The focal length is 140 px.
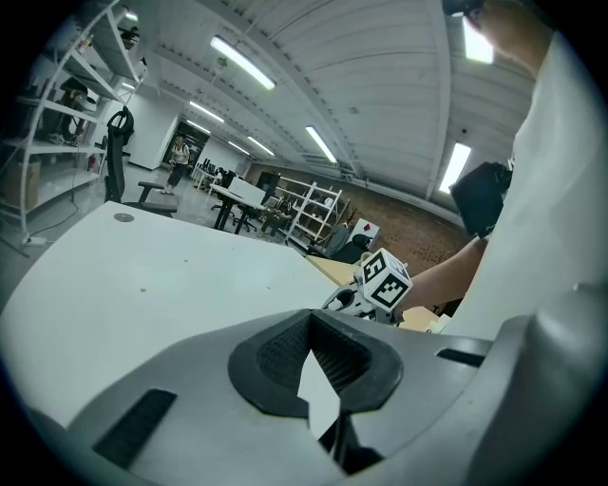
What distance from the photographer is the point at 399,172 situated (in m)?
2.792

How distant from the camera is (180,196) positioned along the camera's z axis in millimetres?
2958

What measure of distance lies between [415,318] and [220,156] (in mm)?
6932

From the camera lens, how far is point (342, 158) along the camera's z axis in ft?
11.640

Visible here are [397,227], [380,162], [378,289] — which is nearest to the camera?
[378,289]

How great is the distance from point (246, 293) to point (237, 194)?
218.3cm

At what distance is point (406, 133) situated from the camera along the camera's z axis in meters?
1.678

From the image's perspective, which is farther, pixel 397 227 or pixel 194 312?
pixel 397 227

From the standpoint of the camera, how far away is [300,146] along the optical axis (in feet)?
13.420

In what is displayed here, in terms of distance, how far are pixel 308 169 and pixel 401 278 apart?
17.257 ft

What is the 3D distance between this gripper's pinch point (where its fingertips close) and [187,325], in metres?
0.177

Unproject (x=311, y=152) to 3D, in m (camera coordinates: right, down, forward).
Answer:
(0.132, -2.834, 4.144)

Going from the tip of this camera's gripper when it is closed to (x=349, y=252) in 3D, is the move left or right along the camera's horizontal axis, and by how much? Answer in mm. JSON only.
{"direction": "right", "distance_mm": 498}

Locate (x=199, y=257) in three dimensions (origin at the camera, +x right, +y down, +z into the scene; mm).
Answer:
(-246, 38, 285)

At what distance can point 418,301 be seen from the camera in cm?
23.2

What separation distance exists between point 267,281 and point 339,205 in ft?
13.677

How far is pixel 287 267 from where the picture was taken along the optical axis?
507 mm

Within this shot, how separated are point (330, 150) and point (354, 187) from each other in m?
1.604

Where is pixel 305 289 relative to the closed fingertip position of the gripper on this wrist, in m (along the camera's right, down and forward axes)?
(-0.013, 0.091, 0.311)

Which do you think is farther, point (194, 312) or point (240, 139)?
point (240, 139)

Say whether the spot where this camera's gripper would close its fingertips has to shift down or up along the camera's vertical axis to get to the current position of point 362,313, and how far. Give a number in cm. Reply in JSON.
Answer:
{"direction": "down", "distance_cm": 9.0}

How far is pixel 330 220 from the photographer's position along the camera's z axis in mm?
4219

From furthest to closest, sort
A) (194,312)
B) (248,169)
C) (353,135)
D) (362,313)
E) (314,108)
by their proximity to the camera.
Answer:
(248,169)
(353,135)
(314,108)
(362,313)
(194,312)

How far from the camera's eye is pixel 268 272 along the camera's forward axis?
398 millimetres

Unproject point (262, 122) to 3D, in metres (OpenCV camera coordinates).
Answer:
(-1.300, -3.484, 3.418)

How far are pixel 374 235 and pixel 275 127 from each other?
12.746 ft

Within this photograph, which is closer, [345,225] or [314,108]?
[314,108]
